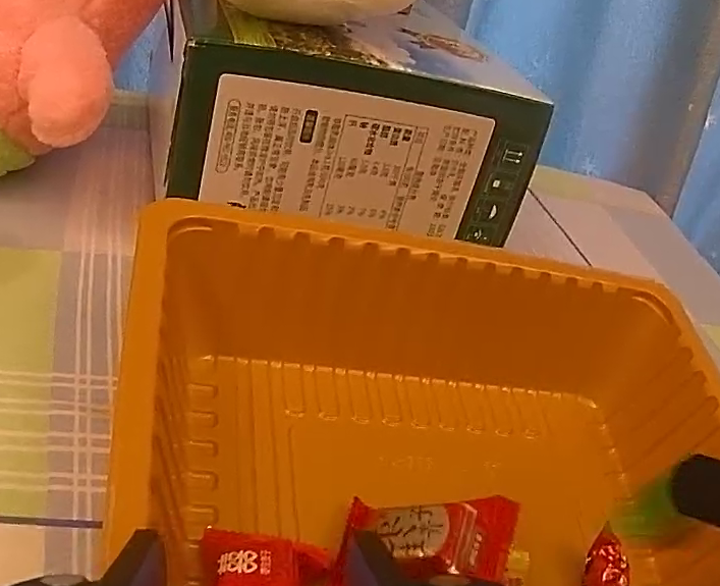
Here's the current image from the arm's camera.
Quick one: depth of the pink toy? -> Around 37.1 cm
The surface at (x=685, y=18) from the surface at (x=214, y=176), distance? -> Around 50.9 cm
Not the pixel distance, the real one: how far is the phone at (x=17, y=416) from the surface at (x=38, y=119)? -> No phone in this image
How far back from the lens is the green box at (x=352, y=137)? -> Around 39.0 cm
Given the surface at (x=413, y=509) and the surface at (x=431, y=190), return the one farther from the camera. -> The surface at (x=431, y=190)
